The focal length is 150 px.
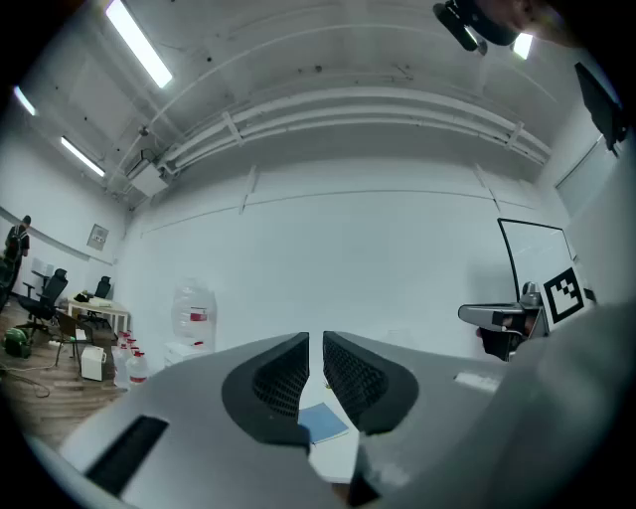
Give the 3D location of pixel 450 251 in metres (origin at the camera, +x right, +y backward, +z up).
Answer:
(0.932, -0.853, 0.019)

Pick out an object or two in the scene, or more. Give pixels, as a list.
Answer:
- slit (324, 422)

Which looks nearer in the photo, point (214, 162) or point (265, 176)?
point (265, 176)

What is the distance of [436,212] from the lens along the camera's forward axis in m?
0.974

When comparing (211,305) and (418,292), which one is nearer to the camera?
(418,292)

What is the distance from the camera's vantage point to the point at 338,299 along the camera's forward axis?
906 millimetres

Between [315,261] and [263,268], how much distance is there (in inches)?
15.52

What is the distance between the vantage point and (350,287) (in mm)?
919

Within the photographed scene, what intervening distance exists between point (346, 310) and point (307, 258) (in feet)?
1.412

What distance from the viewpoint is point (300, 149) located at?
157.8 centimetres

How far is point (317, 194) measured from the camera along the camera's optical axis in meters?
1.240

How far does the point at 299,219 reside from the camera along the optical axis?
1184 mm

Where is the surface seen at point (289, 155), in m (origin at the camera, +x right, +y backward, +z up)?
(-0.326, -1.571, 1.154)

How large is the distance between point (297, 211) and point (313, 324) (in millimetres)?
872

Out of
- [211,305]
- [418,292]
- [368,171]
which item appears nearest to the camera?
[418,292]

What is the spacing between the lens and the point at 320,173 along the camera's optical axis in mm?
1354

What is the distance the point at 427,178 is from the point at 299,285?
4.742ft

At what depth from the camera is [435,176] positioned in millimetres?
1101
